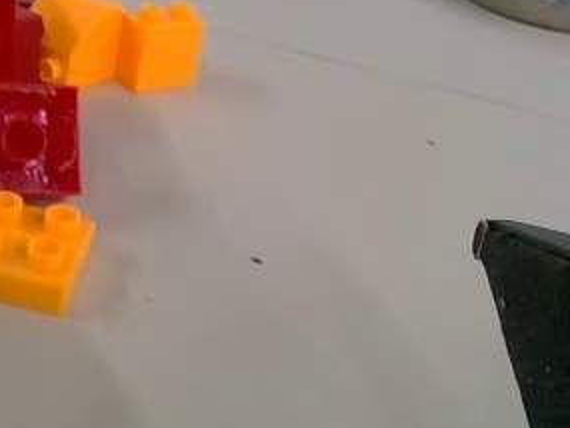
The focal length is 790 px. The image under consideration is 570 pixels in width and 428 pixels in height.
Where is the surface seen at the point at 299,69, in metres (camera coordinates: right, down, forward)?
(0.006, -0.069, 0.380)

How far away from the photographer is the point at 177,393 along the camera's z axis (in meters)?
0.181

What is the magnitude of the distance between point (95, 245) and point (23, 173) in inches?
1.15

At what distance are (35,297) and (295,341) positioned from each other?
0.067 meters

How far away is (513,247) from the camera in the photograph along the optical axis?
0.329 feet

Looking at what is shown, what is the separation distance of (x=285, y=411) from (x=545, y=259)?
104mm

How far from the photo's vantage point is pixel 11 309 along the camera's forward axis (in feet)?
0.629

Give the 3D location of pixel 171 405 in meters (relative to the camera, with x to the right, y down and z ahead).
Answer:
(-0.026, 0.043, 0.177)

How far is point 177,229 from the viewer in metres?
0.240

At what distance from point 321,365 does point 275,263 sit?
0.141ft

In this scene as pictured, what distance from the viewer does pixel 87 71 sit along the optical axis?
0.960 ft

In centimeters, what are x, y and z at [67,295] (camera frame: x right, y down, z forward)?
(-5.4, 2.0, 19.2)

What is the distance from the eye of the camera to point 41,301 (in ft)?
0.627

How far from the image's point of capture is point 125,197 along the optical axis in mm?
249

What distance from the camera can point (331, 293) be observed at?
0.753ft

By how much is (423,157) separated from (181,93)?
102 millimetres

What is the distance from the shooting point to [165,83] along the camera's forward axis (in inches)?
12.41
